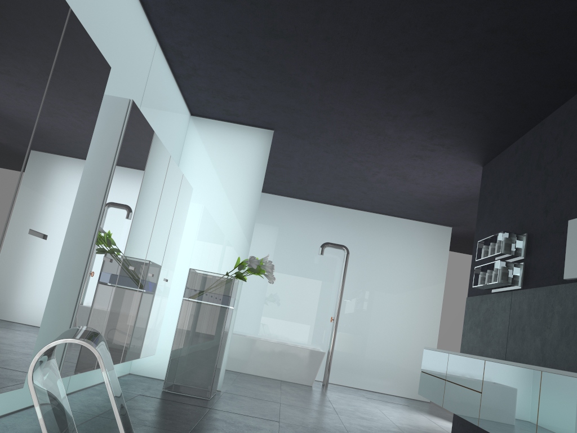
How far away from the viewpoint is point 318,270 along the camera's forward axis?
1087cm

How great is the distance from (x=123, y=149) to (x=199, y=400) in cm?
320

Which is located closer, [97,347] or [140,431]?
[97,347]

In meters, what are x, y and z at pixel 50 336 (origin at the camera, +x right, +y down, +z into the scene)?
(-1.76, 0.80, 3.69)

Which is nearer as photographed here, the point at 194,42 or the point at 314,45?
the point at 314,45

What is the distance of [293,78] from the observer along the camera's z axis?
5.76 m

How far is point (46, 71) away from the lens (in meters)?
2.73

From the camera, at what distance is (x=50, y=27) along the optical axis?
270cm

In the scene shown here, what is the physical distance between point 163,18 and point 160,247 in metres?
2.42

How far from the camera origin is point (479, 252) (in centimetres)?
619

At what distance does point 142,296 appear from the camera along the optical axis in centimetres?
532

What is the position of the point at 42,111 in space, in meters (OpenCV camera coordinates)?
(-1.36, -0.64, 2.77)

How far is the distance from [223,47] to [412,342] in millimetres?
7586

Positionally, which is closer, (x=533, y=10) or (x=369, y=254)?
(x=533, y=10)

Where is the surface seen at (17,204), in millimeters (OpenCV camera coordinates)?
(-1462, -121, 2697)

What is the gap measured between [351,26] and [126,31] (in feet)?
6.84

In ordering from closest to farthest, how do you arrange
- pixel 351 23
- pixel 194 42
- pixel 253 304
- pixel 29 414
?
pixel 29 414 < pixel 351 23 < pixel 194 42 < pixel 253 304

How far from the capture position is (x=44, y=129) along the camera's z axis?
283cm

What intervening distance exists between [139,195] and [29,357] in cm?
188

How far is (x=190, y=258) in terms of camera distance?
7.04 m

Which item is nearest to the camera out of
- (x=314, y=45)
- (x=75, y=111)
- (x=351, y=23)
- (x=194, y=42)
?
(x=75, y=111)

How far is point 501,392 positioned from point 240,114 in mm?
4921

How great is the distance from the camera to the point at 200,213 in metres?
7.16
